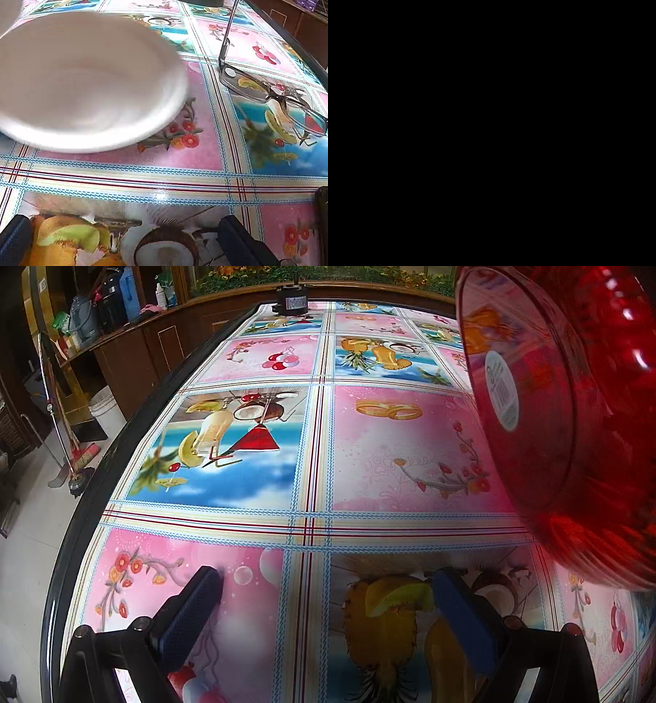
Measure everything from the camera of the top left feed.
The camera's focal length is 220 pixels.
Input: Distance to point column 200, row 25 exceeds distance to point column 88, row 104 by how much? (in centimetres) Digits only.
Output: 14.8
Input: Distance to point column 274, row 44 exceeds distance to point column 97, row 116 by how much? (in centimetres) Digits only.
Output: 16.2
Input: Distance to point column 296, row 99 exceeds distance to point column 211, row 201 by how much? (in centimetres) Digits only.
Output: 8.9
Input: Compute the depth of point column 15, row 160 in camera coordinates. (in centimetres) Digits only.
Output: 12.2
